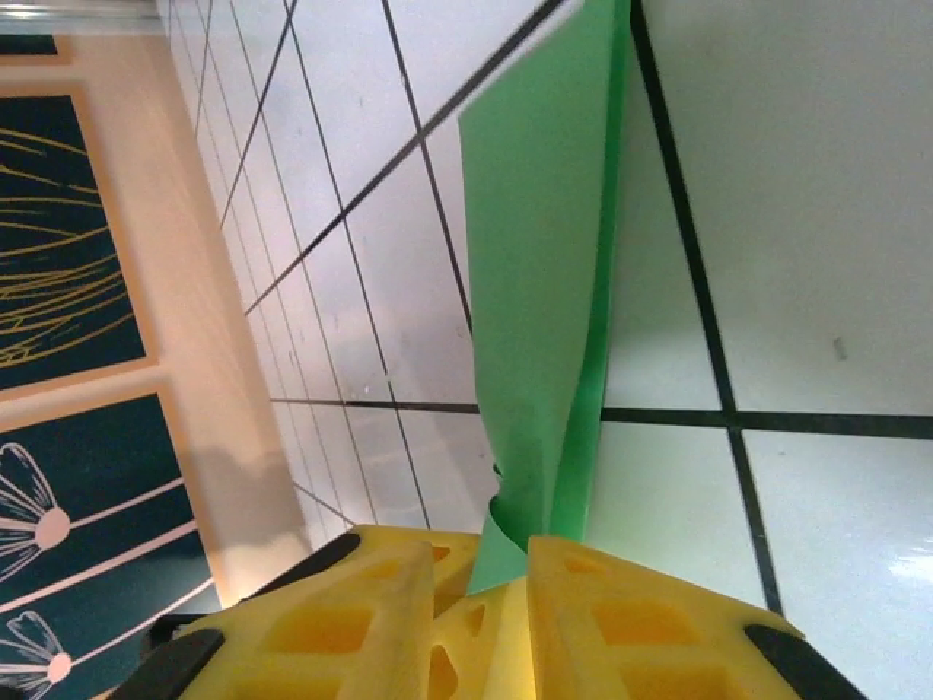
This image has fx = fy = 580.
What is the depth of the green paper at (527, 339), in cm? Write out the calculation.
Real size ≈ 12.5 cm
Edges: (512, 579), (546, 39)
Size in the image = sqrt((546 - 512)^2 + (579 - 39)^2) = 541 px
Depth = focal length * real size / size in the image = 580 * 12.5 / 541 = 13.4 cm
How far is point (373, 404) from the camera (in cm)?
32.8
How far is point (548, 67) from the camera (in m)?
0.137
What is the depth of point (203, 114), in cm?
55.7
